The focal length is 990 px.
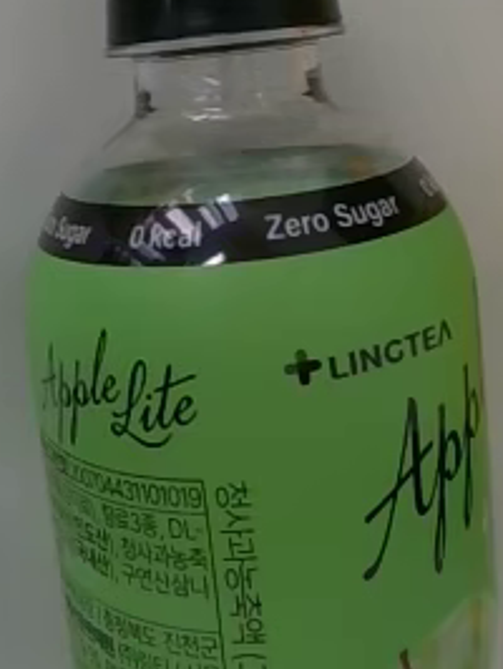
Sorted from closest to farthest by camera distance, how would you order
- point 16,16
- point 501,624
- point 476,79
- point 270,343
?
1. point 270,343
2. point 16,16
3. point 476,79
4. point 501,624

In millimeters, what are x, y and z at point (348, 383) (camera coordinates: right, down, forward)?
(11, 5, 115)

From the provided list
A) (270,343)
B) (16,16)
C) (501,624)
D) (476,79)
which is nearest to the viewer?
(270,343)

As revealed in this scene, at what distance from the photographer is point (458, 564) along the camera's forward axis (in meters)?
0.130

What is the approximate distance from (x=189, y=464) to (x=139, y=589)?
2.0 cm

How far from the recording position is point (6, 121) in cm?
15.8

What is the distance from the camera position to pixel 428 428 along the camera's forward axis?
122 millimetres

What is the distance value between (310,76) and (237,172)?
0.020 meters

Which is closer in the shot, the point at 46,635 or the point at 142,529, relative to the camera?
the point at 142,529

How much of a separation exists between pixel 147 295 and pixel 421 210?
1.40 inches

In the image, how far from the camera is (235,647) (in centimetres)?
12.3

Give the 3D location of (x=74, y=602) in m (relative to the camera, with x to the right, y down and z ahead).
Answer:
(-0.024, 0.036, 0.139)

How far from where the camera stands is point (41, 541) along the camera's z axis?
7.08 inches

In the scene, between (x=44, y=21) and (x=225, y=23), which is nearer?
(x=225, y=23)

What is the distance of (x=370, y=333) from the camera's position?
0.115 meters

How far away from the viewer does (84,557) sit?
13.2 cm

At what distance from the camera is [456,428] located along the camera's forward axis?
0.413 ft

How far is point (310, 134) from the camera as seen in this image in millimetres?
121

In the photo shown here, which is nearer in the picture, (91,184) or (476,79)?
(91,184)

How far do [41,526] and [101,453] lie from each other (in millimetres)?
63

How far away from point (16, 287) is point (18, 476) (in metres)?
0.034

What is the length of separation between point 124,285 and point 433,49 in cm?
8.8

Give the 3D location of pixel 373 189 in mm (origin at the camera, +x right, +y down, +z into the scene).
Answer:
(15, -18, 118)
